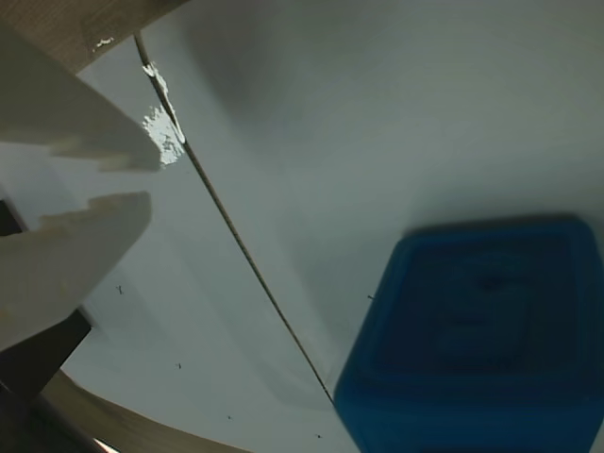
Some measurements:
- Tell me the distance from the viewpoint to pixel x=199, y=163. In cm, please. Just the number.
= 17.4
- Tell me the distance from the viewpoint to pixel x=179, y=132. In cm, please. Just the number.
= 16.6
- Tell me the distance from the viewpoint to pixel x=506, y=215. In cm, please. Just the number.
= 12.4
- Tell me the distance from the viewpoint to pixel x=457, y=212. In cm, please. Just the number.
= 13.2
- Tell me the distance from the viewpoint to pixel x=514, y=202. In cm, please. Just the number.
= 12.0
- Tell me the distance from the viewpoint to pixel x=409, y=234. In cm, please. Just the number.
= 14.5
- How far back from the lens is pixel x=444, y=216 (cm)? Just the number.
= 13.5
